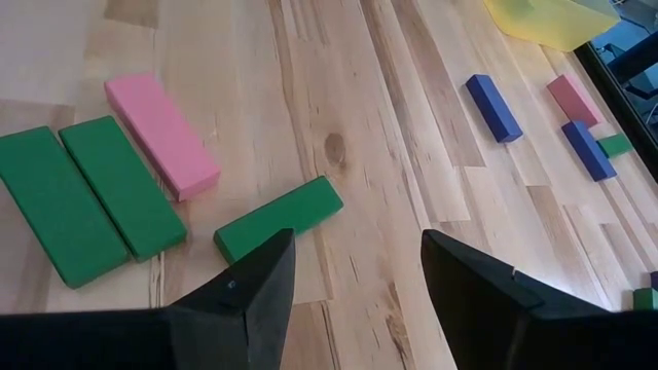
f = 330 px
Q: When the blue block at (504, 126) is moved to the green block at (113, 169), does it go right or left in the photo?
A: left
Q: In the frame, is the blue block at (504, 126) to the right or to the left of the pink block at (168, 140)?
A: right
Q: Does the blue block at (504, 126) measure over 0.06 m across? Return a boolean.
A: false
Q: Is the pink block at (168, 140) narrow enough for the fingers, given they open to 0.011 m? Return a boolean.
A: false
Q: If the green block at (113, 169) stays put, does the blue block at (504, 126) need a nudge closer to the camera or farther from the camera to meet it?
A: closer
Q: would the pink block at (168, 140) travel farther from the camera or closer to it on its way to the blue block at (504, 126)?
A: farther
